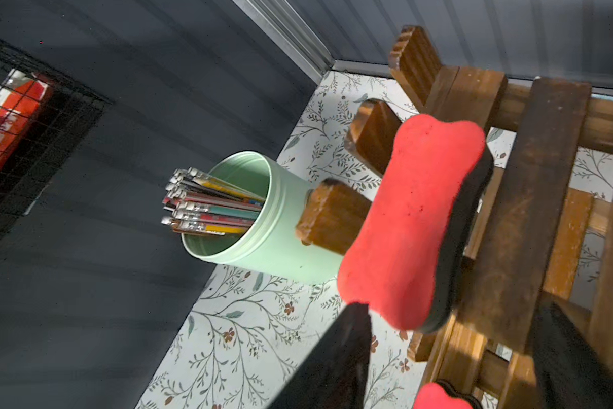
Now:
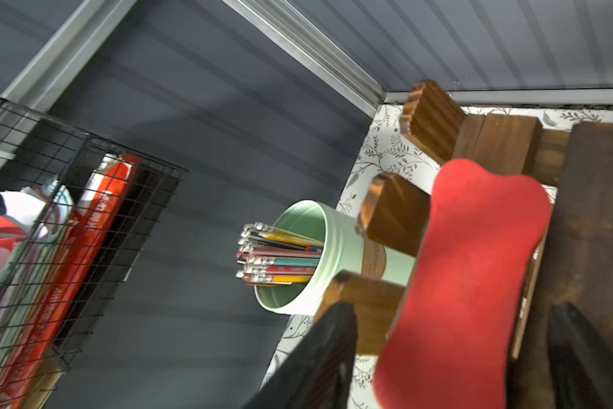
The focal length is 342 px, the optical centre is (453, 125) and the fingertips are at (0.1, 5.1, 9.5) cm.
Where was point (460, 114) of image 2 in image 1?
[438, 63]
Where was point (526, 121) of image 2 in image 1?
[496, 74]
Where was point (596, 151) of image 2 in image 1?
[550, 100]
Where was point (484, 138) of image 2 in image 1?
[457, 86]
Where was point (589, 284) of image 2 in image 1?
[538, 196]
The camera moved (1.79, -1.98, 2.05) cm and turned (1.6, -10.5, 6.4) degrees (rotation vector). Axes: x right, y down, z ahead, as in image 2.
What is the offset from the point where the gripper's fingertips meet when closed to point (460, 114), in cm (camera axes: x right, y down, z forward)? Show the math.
Same point in image 1: (438, 63)
Lens distortion: small, but non-square pixels can throw off triangulation
Depth by eye ~ 14.4 cm
Right of the camera = (x - centre x) * depth / focal length = (460 - 453) * 14.4 / 342 = 0.3 cm
Down from the camera = (y - centre y) * depth / focal length = (114 - 125) * 14.4 / 342 = -0.5 cm
From the fingertips = (right, down, depth) - fingertips = (0.3, -0.5, 14.4) - (0.1, 5.1, 9.5) = (0.2, -5.6, 4.9) cm
Between the fingers? no
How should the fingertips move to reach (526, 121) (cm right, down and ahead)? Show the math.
Same point in image 1: (496, 74)
Lens distortion: small, but non-square pixels can throw off triangulation
Depth by eye ~ 12.7 cm
Right of the camera = (x - centre x) * depth / focal length = (526 - 453) * 12.7 / 342 = 2.7 cm
Down from the camera = (y - centre y) * depth / focal length = (121 - 125) * 12.7 / 342 = -0.1 cm
From the fingertips = (right, down, depth) - fingertips = (2.7, -0.1, 12.7) - (0.1, 5.1, 9.5) = (2.6, -5.2, 3.2) cm
Between the fingers? no
